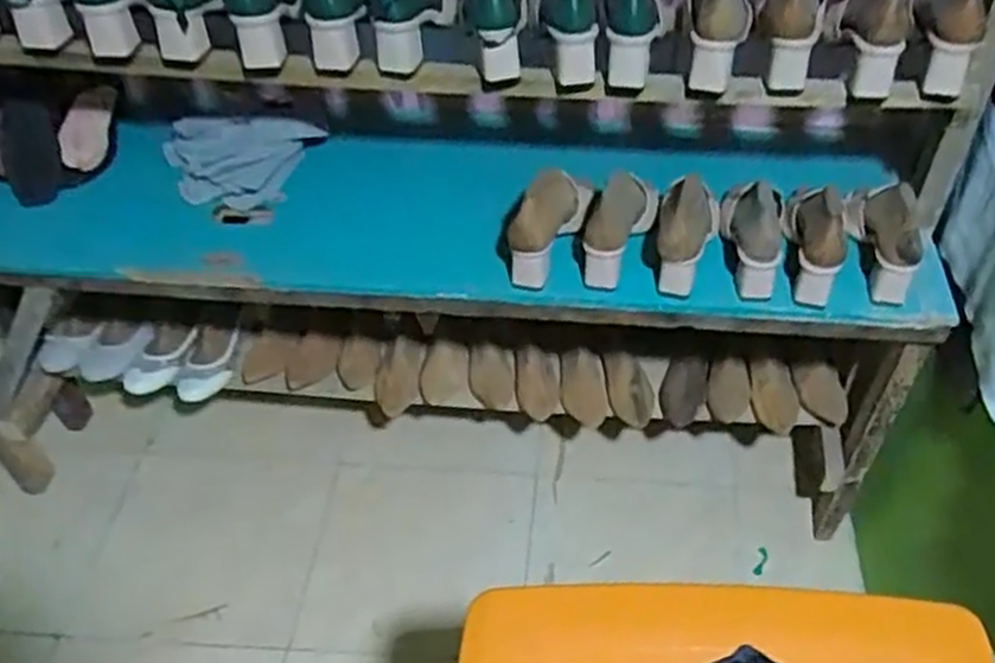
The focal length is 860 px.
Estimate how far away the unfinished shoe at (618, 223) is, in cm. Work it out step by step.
Edges: (644, 182), (584, 285)
Real size parallel to the image plane ~ 17.3 cm
Size in the image = sqrt((644 - 584)**2 + (285 - 182)**2) = 119 px
Depth = focal length * real size / size in the image = 860 * 17.3 / 119 = 125.0 cm
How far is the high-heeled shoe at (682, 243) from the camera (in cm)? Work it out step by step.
Edges: (693, 174), (679, 298)
Real size parallel to the image plane ~ 17.8 cm
Size in the image = sqrt((693 - 679)**2 + (298 - 174)**2) = 125 px
Depth = focal length * real size / size in the image = 860 * 17.8 / 125 = 122.5 cm
